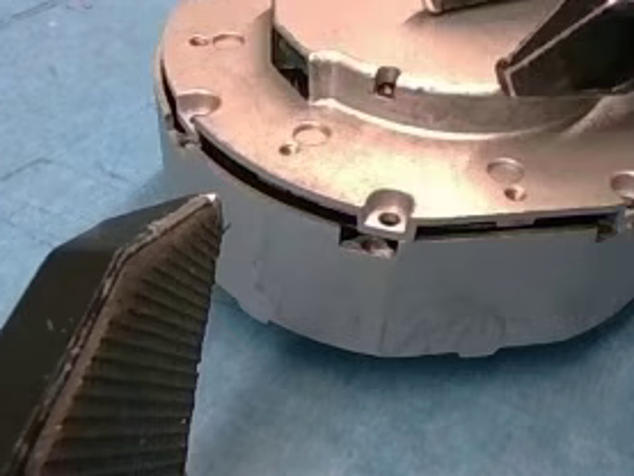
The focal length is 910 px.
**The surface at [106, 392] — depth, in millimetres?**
75 mm.

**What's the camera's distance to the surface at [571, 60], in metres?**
0.121 m.

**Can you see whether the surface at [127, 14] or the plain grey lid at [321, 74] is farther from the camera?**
The surface at [127, 14].

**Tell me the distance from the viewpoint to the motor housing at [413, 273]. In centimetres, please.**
12.3 cm.

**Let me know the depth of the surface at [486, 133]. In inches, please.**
5.0 in.

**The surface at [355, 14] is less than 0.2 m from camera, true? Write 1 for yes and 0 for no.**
1

